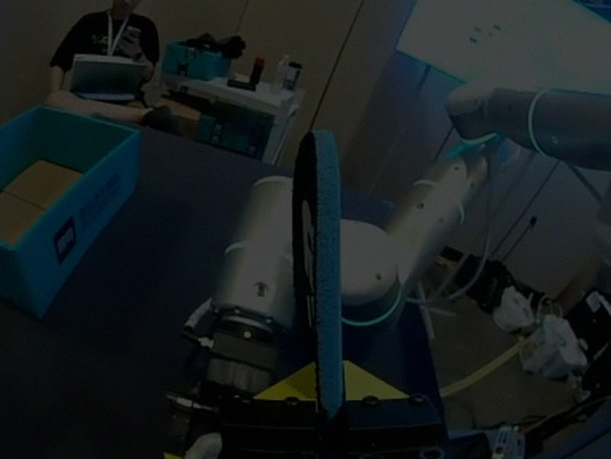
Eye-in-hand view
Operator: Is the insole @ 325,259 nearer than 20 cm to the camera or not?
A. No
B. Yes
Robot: B. Yes
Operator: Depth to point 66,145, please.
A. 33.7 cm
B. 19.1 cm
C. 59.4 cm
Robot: C. 59.4 cm
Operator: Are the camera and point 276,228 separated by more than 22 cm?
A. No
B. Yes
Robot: B. Yes
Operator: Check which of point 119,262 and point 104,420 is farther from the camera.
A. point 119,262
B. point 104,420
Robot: A. point 119,262
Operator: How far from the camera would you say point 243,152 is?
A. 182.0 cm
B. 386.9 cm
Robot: A. 182.0 cm
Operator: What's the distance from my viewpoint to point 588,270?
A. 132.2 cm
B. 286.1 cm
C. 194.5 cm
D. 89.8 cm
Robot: C. 194.5 cm
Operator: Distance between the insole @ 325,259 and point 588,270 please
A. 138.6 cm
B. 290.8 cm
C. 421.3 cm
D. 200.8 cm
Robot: B. 290.8 cm
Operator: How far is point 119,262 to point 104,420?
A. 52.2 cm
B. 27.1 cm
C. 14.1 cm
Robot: B. 27.1 cm
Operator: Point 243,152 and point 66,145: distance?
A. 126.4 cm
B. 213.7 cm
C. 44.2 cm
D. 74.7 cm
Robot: A. 126.4 cm
